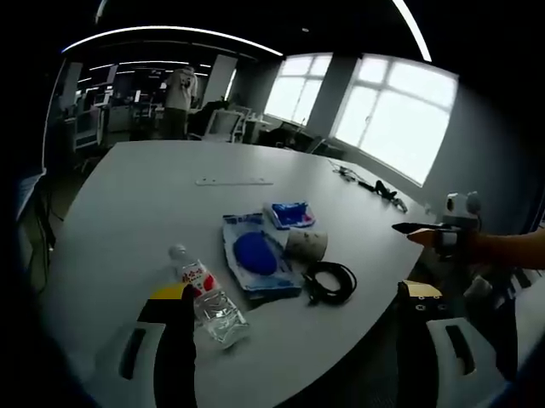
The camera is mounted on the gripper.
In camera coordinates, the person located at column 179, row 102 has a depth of 184cm.
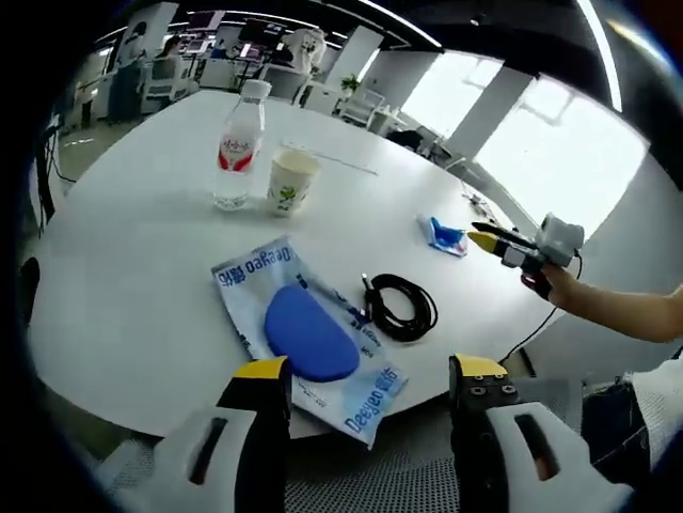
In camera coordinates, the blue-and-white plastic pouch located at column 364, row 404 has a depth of 18cm.
